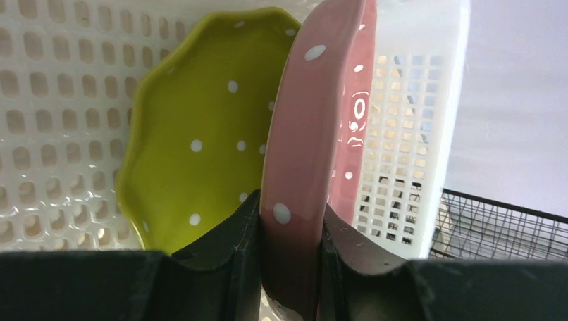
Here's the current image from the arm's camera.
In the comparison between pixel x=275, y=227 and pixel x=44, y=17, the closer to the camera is pixel x=275, y=227.
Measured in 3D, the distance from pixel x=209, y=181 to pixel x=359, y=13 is 13.0 cm.
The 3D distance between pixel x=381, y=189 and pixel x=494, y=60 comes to 22.2 cm.
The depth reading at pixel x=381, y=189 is 28.7 cm.
